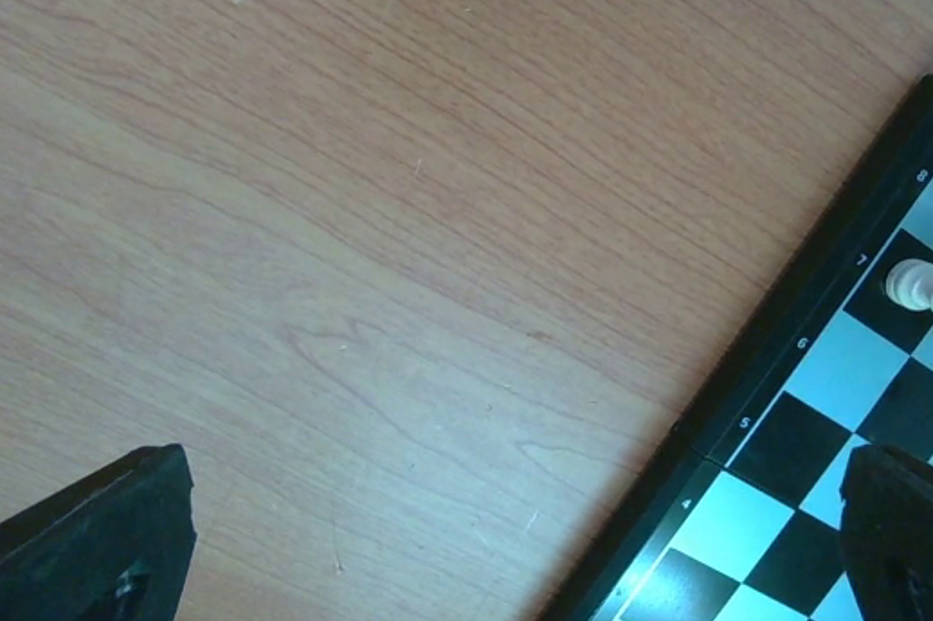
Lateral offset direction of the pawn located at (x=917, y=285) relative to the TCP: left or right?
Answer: right
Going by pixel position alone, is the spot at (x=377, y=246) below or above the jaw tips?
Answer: Above
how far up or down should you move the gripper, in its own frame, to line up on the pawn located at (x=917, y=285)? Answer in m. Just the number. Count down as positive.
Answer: +0.03
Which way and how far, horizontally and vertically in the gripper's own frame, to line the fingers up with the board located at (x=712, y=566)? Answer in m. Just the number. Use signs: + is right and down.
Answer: [+0.07, +0.13]
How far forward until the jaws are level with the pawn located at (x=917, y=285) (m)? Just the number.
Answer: 0.12
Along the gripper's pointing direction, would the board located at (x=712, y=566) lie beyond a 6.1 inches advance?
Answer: Nope
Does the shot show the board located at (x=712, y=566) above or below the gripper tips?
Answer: Below
